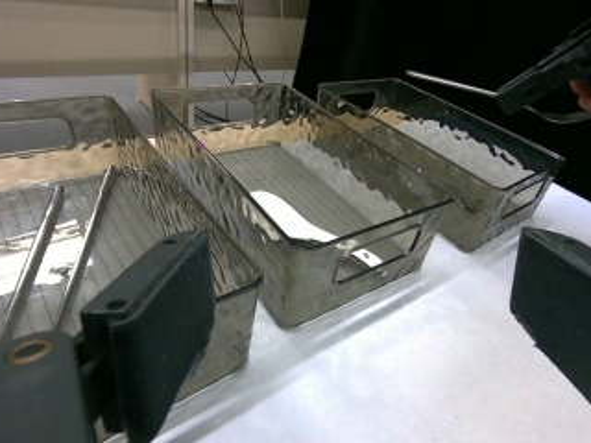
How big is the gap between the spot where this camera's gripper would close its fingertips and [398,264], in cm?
21.6

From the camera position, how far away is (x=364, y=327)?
11.49 inches

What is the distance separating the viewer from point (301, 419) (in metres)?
0.232

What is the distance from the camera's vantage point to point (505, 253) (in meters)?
0.390

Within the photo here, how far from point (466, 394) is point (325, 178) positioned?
26.2 centimetres

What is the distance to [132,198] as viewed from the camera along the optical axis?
0.372 m

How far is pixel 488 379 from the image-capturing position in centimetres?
26.8

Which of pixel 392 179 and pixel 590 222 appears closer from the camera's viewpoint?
pixel 392 179

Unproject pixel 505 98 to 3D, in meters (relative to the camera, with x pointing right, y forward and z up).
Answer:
(0.196, 0.358, 0.115)

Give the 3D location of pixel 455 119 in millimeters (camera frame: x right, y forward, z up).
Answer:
(212, 512, 136)

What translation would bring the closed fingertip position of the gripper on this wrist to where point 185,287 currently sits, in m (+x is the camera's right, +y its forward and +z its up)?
(-0.043, -0.026, -0.006)

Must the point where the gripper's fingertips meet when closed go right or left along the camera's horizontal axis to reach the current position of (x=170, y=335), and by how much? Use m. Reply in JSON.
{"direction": "left", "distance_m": 0.044}

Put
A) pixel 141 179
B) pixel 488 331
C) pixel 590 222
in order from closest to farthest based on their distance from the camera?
pixel 488 331, pixel 141 179, pixel 590 222

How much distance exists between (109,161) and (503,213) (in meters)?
0.381

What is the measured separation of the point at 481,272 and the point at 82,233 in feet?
1.130

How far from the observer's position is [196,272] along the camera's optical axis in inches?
3.61

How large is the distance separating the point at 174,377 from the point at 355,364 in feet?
0.679

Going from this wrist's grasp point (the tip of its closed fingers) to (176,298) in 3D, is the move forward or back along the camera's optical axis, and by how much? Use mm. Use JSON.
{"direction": "back", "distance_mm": 31}

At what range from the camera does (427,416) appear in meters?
0.241

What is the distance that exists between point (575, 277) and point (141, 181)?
0.339 m

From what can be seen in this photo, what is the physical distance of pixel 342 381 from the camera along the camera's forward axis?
0.255m

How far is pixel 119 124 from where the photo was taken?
0.364 meters

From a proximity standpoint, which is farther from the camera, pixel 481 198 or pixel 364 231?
pixel 481 198

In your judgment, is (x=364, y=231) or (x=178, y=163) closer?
(x=364, y=231)

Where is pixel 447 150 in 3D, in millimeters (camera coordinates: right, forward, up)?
(209, 531, 97)

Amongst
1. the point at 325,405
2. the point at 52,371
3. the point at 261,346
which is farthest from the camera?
the point at 261,346

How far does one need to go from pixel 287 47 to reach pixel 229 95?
5.223ft
